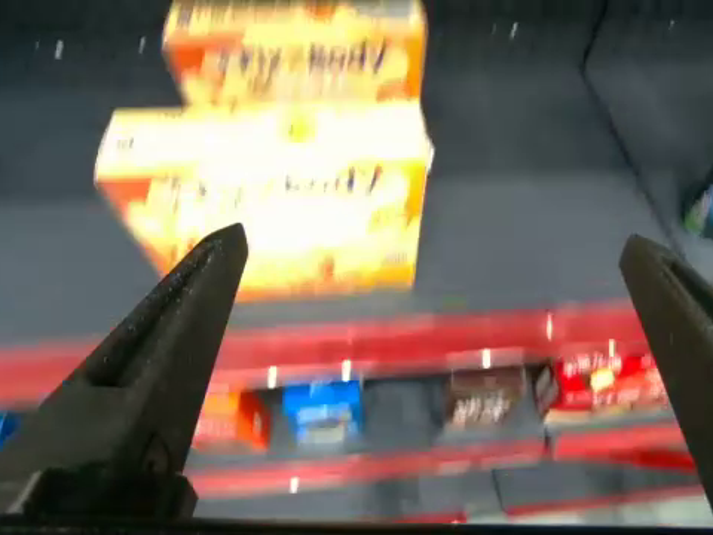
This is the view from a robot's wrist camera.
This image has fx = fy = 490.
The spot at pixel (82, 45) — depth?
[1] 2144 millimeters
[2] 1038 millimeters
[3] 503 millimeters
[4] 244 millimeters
3
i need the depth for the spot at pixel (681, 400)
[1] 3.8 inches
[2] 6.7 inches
1
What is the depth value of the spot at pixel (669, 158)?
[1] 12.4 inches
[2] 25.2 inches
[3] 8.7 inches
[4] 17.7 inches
4
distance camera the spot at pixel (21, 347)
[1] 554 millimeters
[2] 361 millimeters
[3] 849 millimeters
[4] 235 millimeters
2
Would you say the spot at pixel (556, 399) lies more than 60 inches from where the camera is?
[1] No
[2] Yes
1
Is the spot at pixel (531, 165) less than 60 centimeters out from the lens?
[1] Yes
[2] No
1
